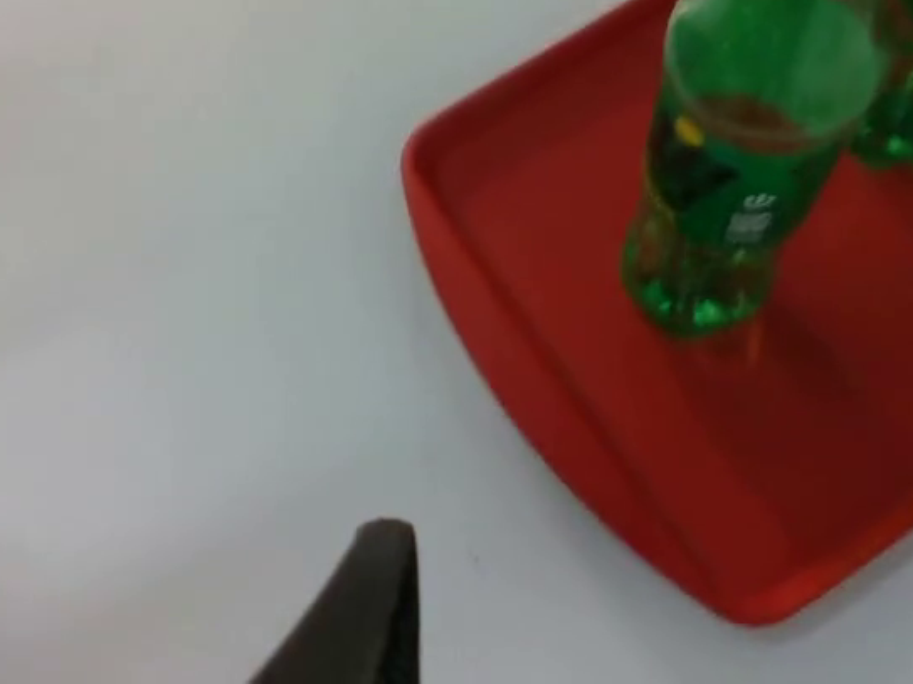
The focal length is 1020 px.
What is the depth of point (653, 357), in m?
0.43
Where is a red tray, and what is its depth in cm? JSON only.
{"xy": [760, 457], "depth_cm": 41.2}
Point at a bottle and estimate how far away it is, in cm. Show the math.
Position in the image: (775, 61)
Endpoints: (662, 81), (860, 119)
Size in pixels = √((860 − 662)² + (119 − 81)²) = 202 px
Physical size ≈ 5.6 cm
Distance = focal length × physical size ÷ size in pixels = 1020 × 5.6 ÷ 202 = 28.3 cm
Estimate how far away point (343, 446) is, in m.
0.43
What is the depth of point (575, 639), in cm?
39.3
